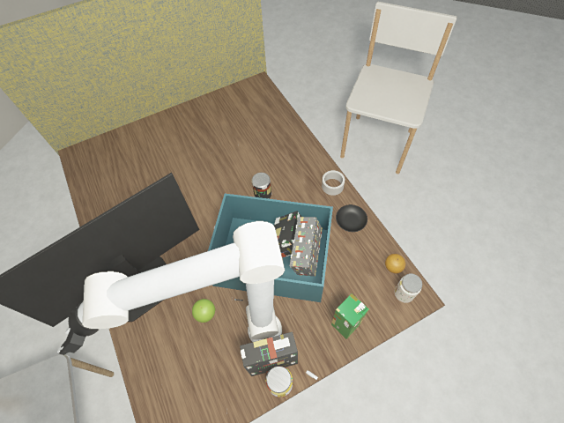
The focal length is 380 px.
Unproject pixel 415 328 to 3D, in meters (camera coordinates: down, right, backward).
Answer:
(0.613, 0.701, -1.977)

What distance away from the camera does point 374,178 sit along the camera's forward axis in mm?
2469

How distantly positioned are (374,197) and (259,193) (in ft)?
3.65

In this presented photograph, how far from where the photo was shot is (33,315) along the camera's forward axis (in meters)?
1.09

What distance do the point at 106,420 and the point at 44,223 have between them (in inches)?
50.29

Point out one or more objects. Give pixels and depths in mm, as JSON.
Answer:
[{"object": "bowl", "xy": [352, 218], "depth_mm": 1508}, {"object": "box", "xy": [349, 315], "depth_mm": 1131}, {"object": "jar", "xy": [279, 382], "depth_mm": 1094}]

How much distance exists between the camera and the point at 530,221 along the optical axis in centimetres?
226.9

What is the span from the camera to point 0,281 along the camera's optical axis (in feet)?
3.04

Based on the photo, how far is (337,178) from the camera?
5.252 ft

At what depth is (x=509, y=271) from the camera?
211.5cm

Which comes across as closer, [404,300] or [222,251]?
[222,251]

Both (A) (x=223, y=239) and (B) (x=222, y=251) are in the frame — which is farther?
(A) (x=223, y=239)

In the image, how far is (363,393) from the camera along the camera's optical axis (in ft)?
6.00

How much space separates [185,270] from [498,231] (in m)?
2.11

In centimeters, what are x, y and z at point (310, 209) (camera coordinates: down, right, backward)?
(-0.8, 10.4, -137.0)

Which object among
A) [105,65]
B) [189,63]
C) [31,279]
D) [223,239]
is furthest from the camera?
[189,63]

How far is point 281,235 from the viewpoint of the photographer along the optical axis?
1335mm

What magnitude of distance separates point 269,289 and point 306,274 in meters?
0.41
